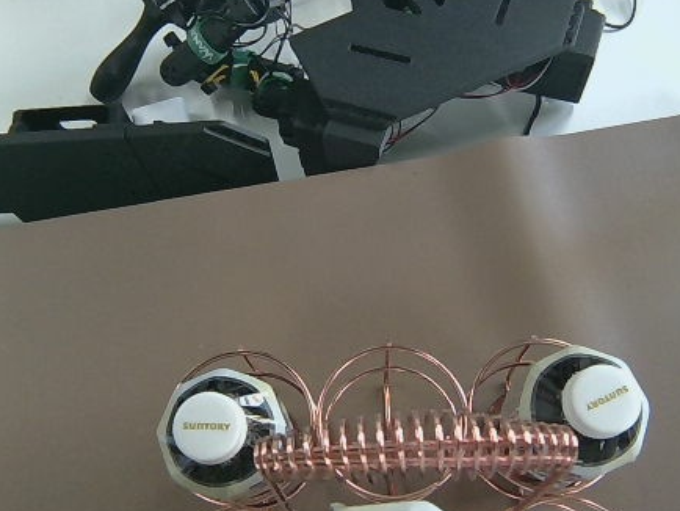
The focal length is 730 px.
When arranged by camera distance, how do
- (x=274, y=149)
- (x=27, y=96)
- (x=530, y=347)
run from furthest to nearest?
(x=27, y=96)
(x=274, y=149)
(x=530, y=347)

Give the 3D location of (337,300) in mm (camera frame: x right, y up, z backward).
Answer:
(-2, -34, -557)

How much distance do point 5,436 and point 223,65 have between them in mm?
393

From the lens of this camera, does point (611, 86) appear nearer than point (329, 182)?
No

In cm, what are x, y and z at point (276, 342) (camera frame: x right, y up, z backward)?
(-4.7, -6.5, -54.6)

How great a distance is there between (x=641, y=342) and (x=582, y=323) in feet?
0.146

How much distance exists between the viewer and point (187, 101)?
0.741 m

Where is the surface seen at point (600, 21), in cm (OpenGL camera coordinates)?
(22.4, 20.1, -62.1)

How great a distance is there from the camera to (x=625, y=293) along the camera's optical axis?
0.550 meters

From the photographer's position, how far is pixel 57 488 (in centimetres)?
51.5

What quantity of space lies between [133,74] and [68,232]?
22.0 centimetres

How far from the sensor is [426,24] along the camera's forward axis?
2.022 feet

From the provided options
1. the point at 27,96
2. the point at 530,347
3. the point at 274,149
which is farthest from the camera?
the point at 27,96

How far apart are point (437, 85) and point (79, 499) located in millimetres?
411

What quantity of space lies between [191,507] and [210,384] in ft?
0.650

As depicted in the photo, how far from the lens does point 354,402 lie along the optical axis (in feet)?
1.744

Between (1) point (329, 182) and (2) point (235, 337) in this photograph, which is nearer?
(2) point (235, 337)

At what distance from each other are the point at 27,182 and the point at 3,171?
0.023 m

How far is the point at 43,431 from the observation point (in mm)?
530

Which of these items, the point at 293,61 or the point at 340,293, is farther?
the point at 293,61

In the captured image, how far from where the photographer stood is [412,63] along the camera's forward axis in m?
0.601

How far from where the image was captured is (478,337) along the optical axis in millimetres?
542

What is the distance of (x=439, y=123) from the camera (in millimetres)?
722
